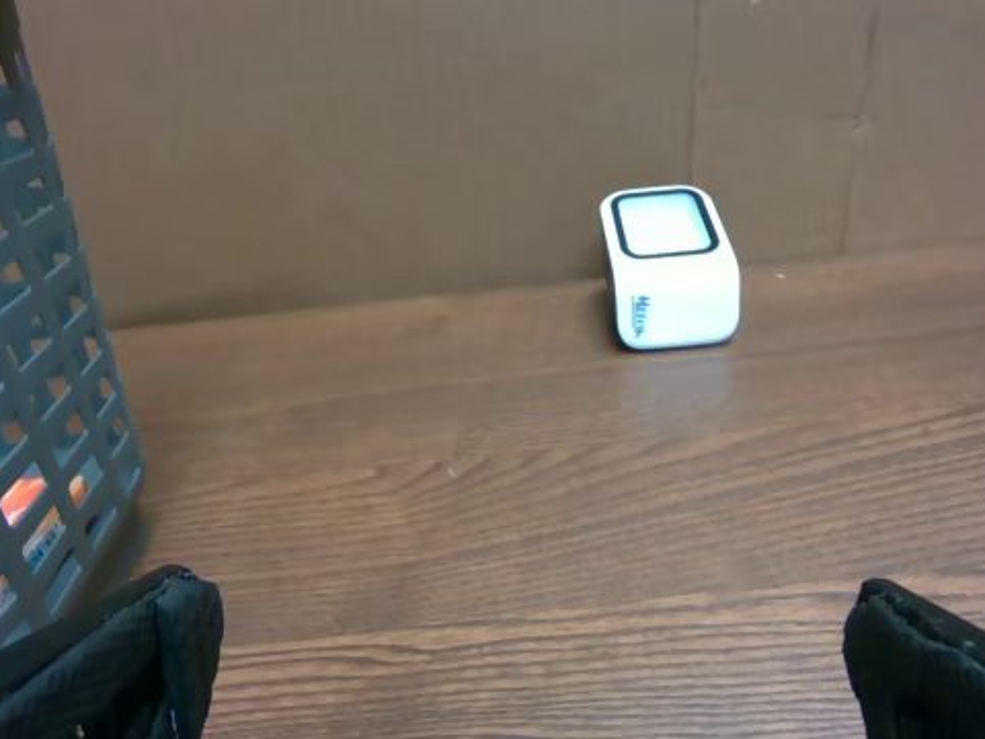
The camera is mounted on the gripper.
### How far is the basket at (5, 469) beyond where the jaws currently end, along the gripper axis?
12.9 centimetres

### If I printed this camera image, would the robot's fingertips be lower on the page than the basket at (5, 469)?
yes

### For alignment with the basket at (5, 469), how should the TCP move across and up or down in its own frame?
left by 19.0 centimetres, then down by 6.5 centimetres

